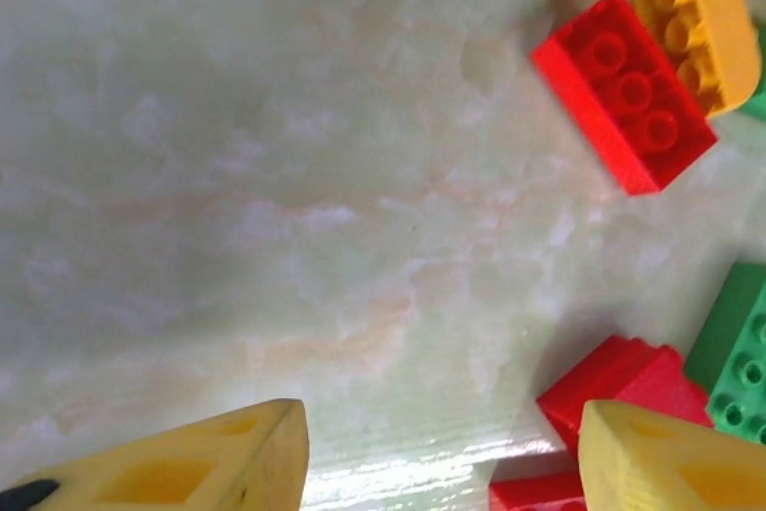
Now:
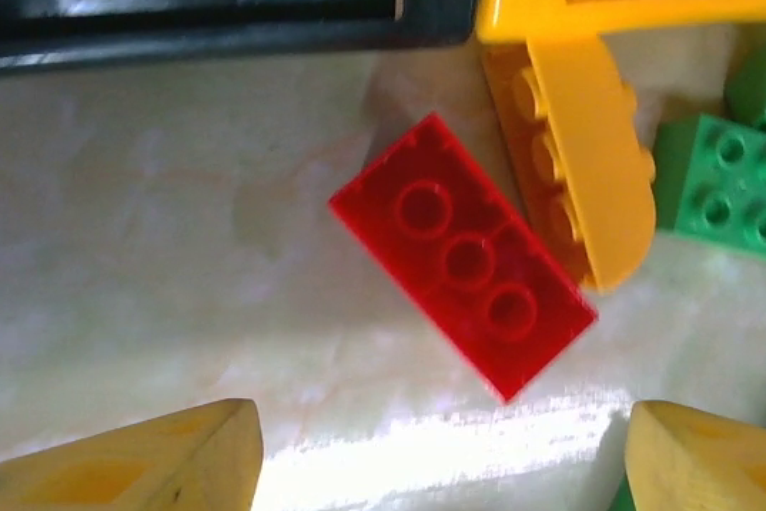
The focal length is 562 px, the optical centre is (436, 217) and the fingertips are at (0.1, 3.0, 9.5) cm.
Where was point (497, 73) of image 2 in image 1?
out of view
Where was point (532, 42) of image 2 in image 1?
out of view
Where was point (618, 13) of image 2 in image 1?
out of view
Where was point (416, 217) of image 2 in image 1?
[602, 57]
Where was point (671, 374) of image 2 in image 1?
[750, 217]
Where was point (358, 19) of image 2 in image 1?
out of view
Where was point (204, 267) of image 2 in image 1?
[440, 95]
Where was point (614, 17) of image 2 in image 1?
out of view
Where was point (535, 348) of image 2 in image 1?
[676, 158]
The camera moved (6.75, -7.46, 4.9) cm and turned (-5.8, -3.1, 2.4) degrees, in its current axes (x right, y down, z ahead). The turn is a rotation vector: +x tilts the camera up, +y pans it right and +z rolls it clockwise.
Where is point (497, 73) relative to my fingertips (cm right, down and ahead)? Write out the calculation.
Match in image 1: out of view, so can't triangulate
Estimated depth ≈ 14.6 cm
Right of the camera = (x − centre x) × depth ÷ focal length = (497 − 436) × 14.6 ÷ 562 = 1.6 cm
Down from the camera = (y − centre y) × depth ÷ focal length = (73 − 217) × 14.6 ÷ 562 = -3.7 cm
Offset = (right, down, depth) − fingertips = (1.6, -3.7, 14.6) − (0.1, 3.0, 9.5) = (1.5, -6.7, 5.1) cm
If I closed now, would that point be between the fingertips? no
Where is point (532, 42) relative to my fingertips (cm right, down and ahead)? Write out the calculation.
Match in image 1: out of view, so can't triangulate
Estimated depth ≈ 12.0 cm
Right of the camera = (x − centre x) × depth ÷ focal length = (532 − 436) × 12.0 ÷ 562 = 2.0 cm
Down from the camera = (y − centre y) × depth ÷ focal length = (42 − 217) × 12.0 ÷ 562 = -3.7 cm
Offset = (right, down, depth) − fingertips = (2.0, -3.7, 12.0) − (0.1, 3.0, 9.5) = (1.9, -6.7, 2.5) cm
If I closed now, would that point be between the fingertips? no
